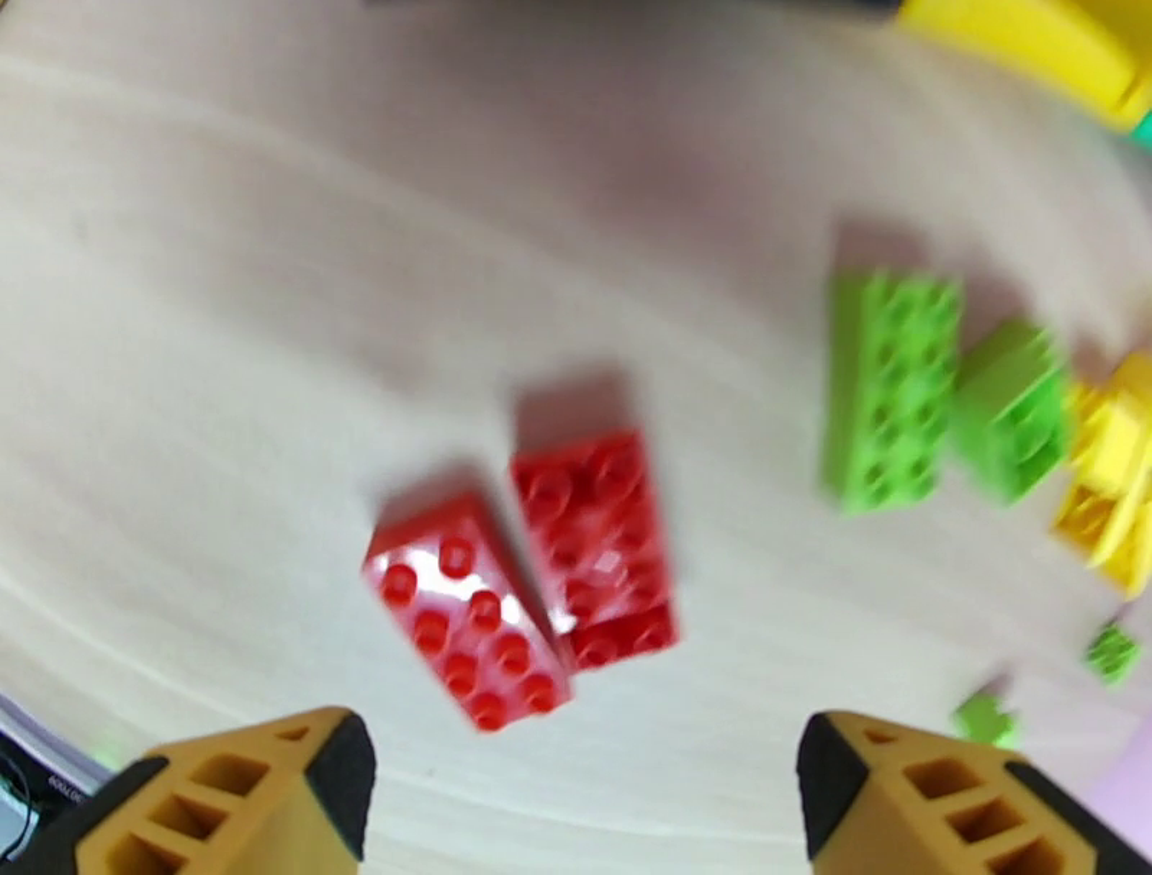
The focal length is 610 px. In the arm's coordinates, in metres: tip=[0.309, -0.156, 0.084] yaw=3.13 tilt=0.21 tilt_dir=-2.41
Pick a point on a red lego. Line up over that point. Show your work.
Red lego: pixel (618, 639)
Going straight down, the gripper lands at: (551, 571)
Error right in the image ≈ 0.017 m
Error up in the image ≈ -0.023 m
Image right, in the arm's axes = (cos(yaw), sin(yaw)) = (cos(3.13), sin(3.13)) = (-1.000, 0.012)
Image up, in the arm's axes = (-sin(yaw), cos(yaw)) = (-0.012, -1.000)
Move = error right × image right + error up × image up = 0.017 × (-1.000, 0.012) + (-0.023) × (-0.012, -1.000) = (-0.017, 0.023) m
New position = tip + move = (0.309, -0.156) + (-0.017, 0.023) = (0.292, -0.133) m
Distance to move = √((-0.017)² + 0.023²) = 0.029 m
Lined up before the move (within 0.02 m)? 0.029 ≥ 0.02, so no
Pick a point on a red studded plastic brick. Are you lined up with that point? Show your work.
Red studded plastic brick: pixel (438, 569)
Going straight down, the gripper lands at: (551, 571)
Error right in the image ≈ -0.028 m
Error up in the image ≈ 0.001 m
Image right, in the arm's axes = (cos(yaw), sin(yaw)) = (cos(3.13), sin(3.13)) = (-1.000, 0.012)
Image up, in the arm's axes = (-sin(yaw), cos(yaw)) = (-0.012, -1.000)
Move = error right × image right + error up × image up = -0.028 × (-1.000, 0.012) + 0.001 × (-0.012, -1.000) = (0.028, -0.001) m
New position = tip + move = (0.309, -0.156) + (0.028, -0.001) = (0.337, -0.157) m
Distance to move = √(0.028² + (-0.001)²) = 0.028 m
Lined up (within 0.02 m)? 0.028 ≥ 0.02, so no
